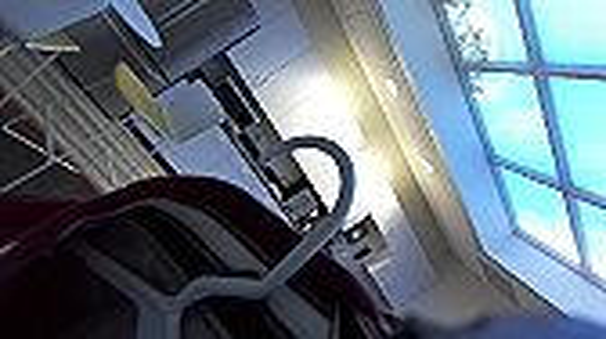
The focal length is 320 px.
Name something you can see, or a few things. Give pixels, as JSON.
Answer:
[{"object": "white hanger", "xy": [315, 243]}]

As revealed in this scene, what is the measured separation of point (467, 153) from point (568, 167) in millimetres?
1014

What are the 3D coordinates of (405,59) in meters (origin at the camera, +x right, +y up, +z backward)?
(1.055, 1.170, -3.181)

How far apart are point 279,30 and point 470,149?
2.629m

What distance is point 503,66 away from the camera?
9.498ft

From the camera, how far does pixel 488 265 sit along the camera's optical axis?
14.803 feet

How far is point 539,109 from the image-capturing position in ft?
9.594

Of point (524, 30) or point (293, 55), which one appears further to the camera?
point (293, 55)

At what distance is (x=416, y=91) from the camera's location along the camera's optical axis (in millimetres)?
3359

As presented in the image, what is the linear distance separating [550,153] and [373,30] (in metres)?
2.121

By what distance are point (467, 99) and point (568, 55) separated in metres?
1.176

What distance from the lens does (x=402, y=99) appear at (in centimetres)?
370.7

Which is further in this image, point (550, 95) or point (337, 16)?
point (337, 16)

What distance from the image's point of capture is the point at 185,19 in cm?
296.5

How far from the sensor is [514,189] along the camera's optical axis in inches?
154.84

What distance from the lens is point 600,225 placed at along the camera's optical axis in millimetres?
3085

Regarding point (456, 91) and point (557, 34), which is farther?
point (456, 91)

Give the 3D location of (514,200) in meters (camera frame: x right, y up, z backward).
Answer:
(2.714, -0.278, -4.059)
